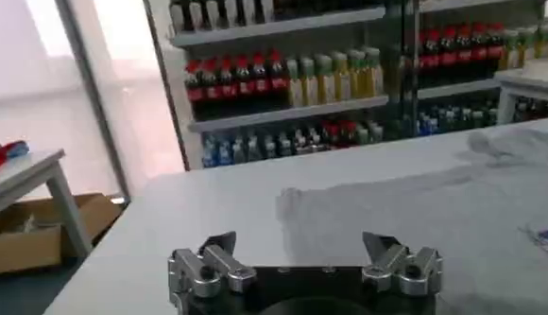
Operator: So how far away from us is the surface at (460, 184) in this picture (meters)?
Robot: Approximately 0.455 meters
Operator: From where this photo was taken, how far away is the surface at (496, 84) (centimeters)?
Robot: Approximately 136.1 centimeters
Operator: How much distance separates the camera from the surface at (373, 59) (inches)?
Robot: Approximately 52.7 inches
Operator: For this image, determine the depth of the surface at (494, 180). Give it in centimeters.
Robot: Approximately 45.4 centimeters
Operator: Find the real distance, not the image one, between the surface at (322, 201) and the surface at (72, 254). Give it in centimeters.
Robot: Approximately 188.7 centimeters
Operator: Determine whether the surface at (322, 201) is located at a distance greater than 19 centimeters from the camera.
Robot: Yes
